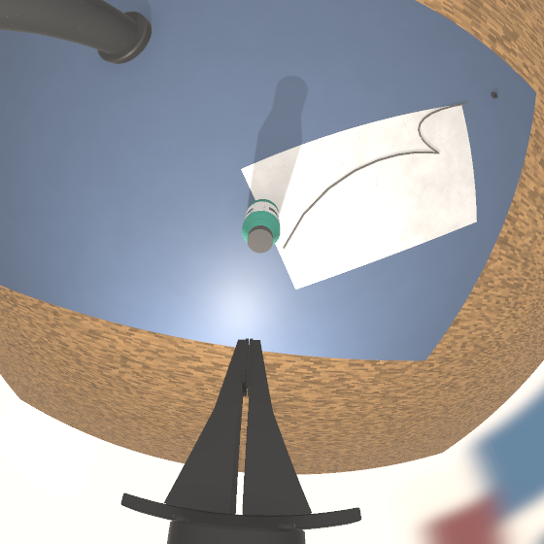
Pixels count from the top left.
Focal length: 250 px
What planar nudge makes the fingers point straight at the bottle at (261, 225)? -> right by 0.3 centimeters and up by 1.7 centimeters
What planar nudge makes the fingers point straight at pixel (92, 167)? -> left by 28.6 centimeters and up by 10.6 centimeters
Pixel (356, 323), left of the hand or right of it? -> right
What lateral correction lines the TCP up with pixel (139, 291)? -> left by 24.7 centimeters
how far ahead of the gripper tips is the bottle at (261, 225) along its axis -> 17.3 centimeters
